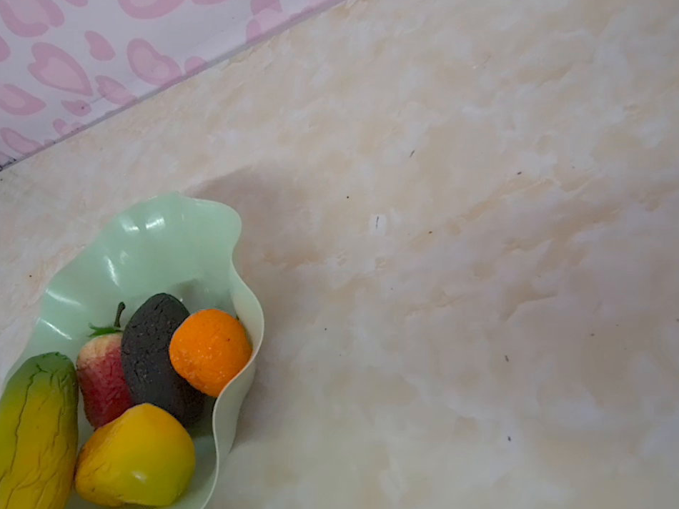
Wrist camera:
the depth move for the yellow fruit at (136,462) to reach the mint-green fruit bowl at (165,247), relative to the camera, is farther
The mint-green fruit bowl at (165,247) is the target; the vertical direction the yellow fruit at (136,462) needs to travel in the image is up.
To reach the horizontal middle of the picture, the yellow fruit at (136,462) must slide right.
